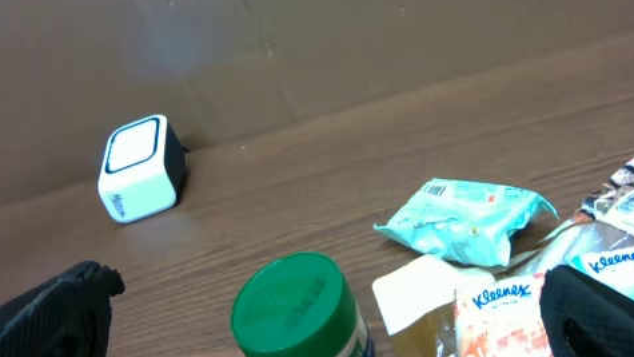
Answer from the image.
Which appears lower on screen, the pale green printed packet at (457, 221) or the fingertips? the fingertips
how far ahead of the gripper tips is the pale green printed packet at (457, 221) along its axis approx. 0.188m
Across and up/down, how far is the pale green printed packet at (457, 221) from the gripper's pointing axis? 0.087m right; 0.123m down
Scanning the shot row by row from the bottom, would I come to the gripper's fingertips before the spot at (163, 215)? yes
